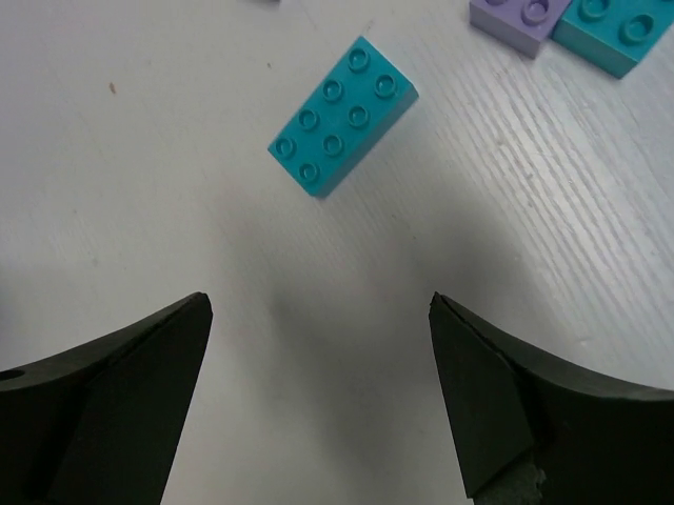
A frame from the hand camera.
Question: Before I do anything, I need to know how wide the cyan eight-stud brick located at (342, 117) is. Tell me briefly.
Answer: 3.5 cm or so.

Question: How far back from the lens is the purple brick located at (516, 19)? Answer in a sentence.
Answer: It's about 15.0 cm away.

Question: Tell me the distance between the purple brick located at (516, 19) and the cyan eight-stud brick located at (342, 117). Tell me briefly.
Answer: Estimated: 7.4 cm.

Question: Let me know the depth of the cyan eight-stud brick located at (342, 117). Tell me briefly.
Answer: Roughly 17.5 cm from the viewpoint.

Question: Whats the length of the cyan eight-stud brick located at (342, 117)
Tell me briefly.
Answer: Probably 6.3 cm.

